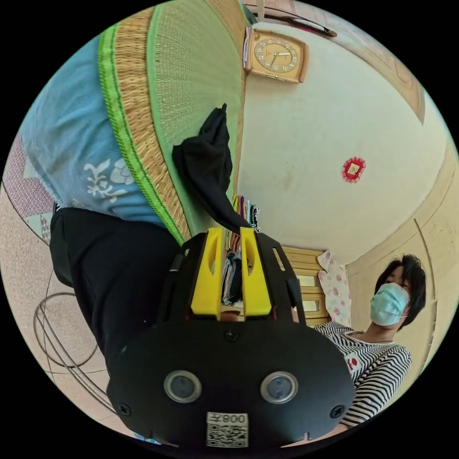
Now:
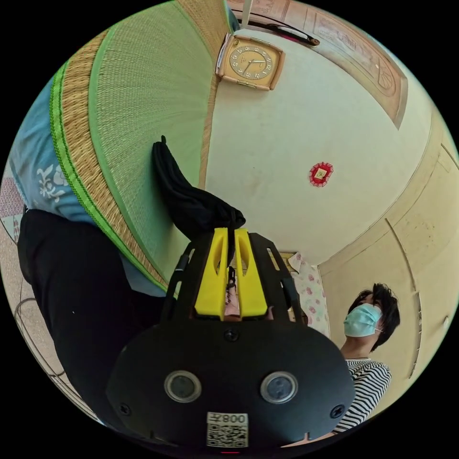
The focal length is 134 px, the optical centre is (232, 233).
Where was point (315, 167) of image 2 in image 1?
[348, 162]
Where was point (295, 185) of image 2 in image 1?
[328, 181]
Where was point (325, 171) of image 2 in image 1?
[358, 167]
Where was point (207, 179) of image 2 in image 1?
[240, 174]
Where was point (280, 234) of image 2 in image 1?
[311, 231]
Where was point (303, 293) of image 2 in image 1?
[330, 293]
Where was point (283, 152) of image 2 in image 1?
[316, 147]
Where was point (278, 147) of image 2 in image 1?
[311, 142]
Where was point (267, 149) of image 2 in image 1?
[300, 144]
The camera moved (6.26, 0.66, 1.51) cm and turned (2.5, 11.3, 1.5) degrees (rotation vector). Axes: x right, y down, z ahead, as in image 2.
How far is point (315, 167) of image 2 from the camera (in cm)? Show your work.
In image 1: (348, 162)
Lens distortion: too large to triangulate
Depth by eye ≈ 110.3 cm
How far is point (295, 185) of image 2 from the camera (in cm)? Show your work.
In image 1: (328, 181)
Lens distortion: too large to triangulate
Depth by eye ≈ 131.1 cm
